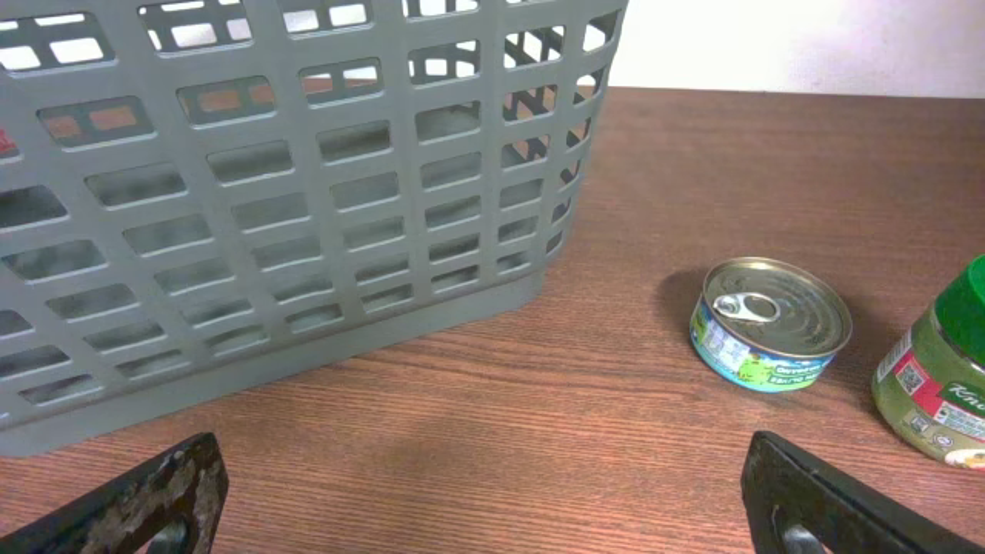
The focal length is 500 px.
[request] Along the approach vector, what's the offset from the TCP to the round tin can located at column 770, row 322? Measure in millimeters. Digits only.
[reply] 159
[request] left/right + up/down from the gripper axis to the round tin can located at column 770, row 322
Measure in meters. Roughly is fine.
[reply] right: 0.15 / down: 0.06
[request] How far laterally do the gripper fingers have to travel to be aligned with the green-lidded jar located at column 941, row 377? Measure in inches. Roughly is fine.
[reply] right: 8
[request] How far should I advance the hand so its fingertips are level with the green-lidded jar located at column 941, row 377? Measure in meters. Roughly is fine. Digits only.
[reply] 0.11
